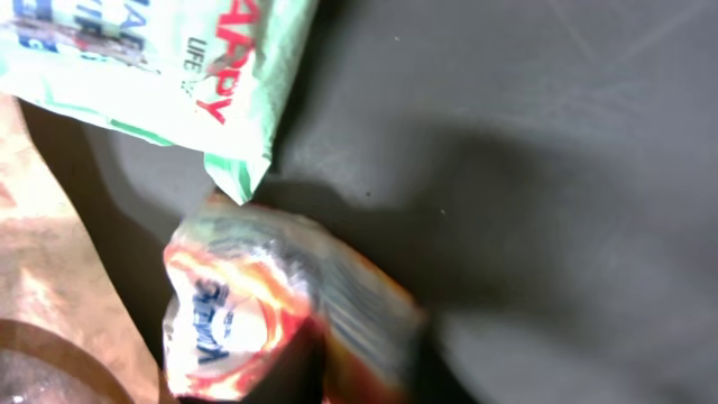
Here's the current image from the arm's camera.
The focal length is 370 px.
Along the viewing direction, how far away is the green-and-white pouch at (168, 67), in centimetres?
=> 6.2
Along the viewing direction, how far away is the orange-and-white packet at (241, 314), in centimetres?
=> 8.8
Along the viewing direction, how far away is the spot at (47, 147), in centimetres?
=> 10.4
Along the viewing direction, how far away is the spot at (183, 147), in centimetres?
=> 9.8
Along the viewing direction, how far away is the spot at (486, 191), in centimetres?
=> 8.9
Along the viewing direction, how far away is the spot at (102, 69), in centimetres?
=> 6.4
